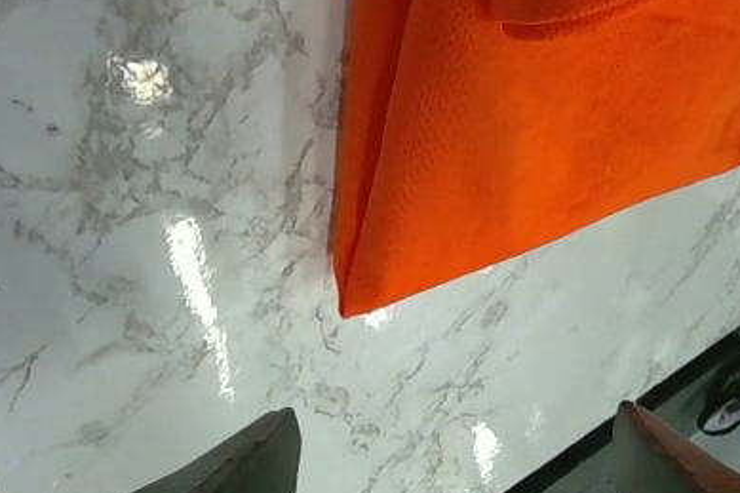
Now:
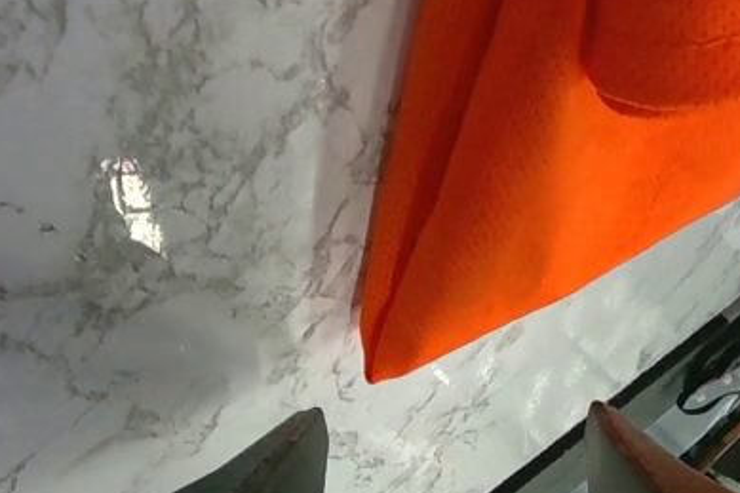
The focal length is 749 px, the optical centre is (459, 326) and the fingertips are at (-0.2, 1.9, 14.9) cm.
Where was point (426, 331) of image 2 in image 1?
[388, 265]
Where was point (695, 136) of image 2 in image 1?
[636, 102]
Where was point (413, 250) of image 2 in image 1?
[370, 185]
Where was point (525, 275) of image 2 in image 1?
[474, 214]
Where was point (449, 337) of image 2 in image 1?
[412, 276]
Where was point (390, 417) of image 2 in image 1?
[380, 380]
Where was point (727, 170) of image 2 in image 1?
[681, 144]
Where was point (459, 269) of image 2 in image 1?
[406, 198]
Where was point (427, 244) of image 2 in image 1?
[378, 177]
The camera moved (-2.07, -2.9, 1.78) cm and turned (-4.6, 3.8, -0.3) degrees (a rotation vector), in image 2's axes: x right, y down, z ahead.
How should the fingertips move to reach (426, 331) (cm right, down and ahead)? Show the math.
In image 1: (388, 265)
Lens distortion: small
With the camera's turn undone = (388, 265) rotated by (4.6, -3.8, 0.3) degrees = (337, 203)
Parallax in y = 203 - 331 = -128 px
Pixels from centre = 203 - 326 = -123 px
Depth = (focal length * move down - pixels from centre * move ahead) / parallax = (749 * (-2.9) - (-123) * 1.78) / (-128) = (-2172.1 - (-218.94)) / (-128) = -1953.16 / (-128) = 15.3 cm
Right of the camera = (x - centre x) * depth / focal length = (426 - 459) * 15.3 / 749 = -0.7 cm
Down from the camera = (y - centre y) * depth / focal length = (331 - 326) * 15.3 / 749 = 0.1 cm
Offset = (right, down, depth) - fingertips = (-0.7, 0.1, 15.3) - (-0.2, 1.9, 14.9) = (-0.5, -1.8, 0.4) cm
Would the fingertips close on that exact spot? no
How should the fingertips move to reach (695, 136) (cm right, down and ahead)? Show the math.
In image 1: (636, 102)
Lens distortion: small
With the camera's turn undone = (636, 102) rotated by (4.6, -3.8, 0.3) degrees = (590, 39)
Parallax in x = 590 - 695 = -105 px
Pixels from centre = 590 - 459 = 131 px
Depth = (focal length * move right - pixels from centre * move ahead) / parallax = (749 * (-2.07) - 131 * 1.78) / (-105) = (-1550.43 - 233.18) / (-105) = -1783.61 / (-105) = 17.0 cm
Right of the camera = (x - centre x) * depth / focal length = (695 - 459) * 17.0 / 749 = 5.4 cm
Down from the camera = (y - centre y) * depth / focal length = (136 - 326) * 17.0 / 749 = -4.3 cm
Offset = (right, down, depth) - fingertips = (5.4, -4.3, 17.0) - (-0.2, 1.9, 14.9) = (5.6, -6.2, 2.1) cm
Would the fingertips close on that exact spot? no
